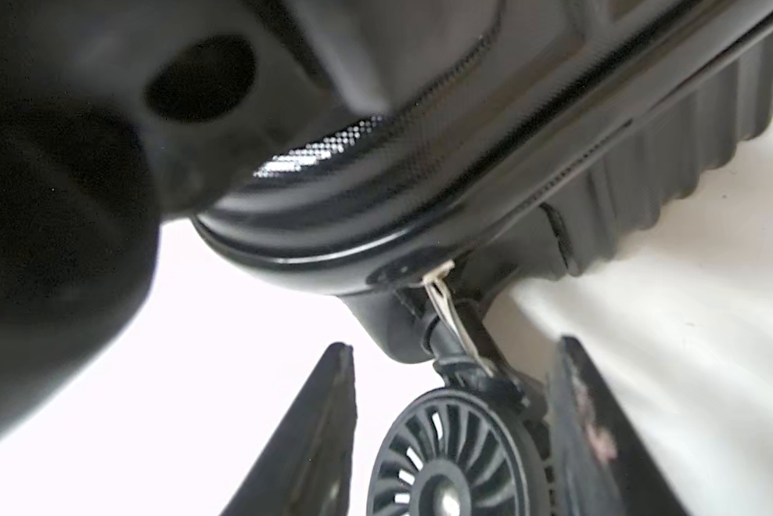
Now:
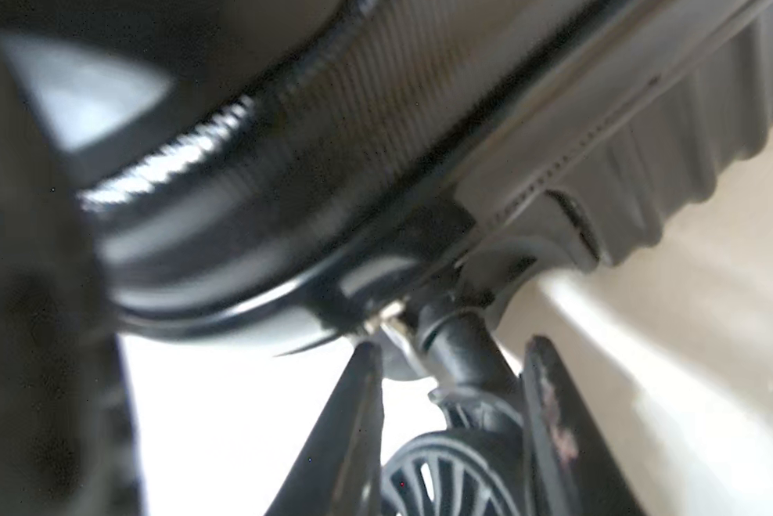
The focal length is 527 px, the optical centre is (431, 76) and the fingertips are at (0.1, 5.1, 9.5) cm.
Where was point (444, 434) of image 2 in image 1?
[452, 388]
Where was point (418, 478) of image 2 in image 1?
[430, 422]
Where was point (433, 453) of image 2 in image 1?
[442, 402]
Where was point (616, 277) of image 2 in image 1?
[576, 285]
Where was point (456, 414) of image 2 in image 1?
[455, 380]
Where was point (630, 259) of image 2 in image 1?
[590, 271]
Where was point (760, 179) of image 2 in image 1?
[690, 212]
